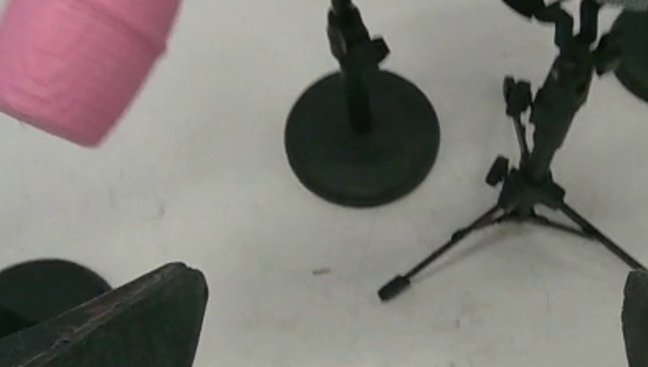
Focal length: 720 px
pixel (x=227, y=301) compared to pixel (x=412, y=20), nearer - Pixel (x=227, y=301).
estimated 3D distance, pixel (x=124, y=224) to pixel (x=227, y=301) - 9.7 centimetres.
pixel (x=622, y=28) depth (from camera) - 55.0 centimetres.
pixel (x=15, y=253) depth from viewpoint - 53.4 centimetres.
